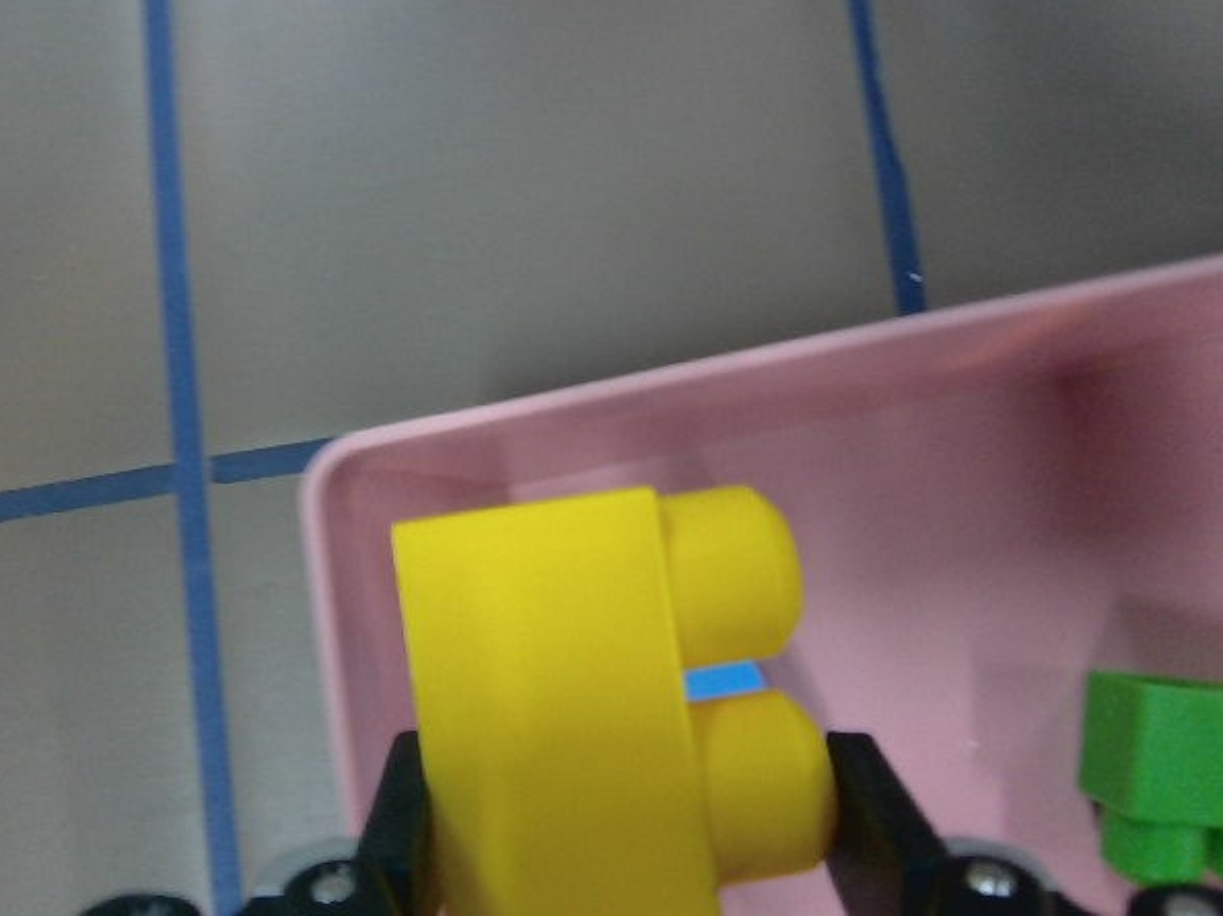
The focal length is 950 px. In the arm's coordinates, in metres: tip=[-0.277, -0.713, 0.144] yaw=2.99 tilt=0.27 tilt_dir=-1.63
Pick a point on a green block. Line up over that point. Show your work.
Green block: pixel (1151, 752)
Where the gripper would land: (643, 768)
Error right in the picture ~ 0.142 m
Error up in the picture ~ -0.019 m
Picture right, in the arm's axes = (cos(yaw), sin(yaw)) = (cos(2.99), sin(2.99)) = (-0.989, 0.151)
Picture up, in the arm's axes = (-sin(yaw), cos(yaw)) = (-0.151, -0.989)
Move = error right * picture right + error up * picture up = 0.142 * (-0.989, 0.151) + (-0.019) * (-0.151, -0.989) = (-0.138, 0.040) m
Target = tip + move = (-0.277, -0.713) + (-0.138, 0.040) = (-0.415, -0.673) m
Distance to move = sqrt((-0.138)**2 + 0.040**2) = 0.144 m
Lined up before the move (within 0.02 m)? 0.144 >= 0.02, so no
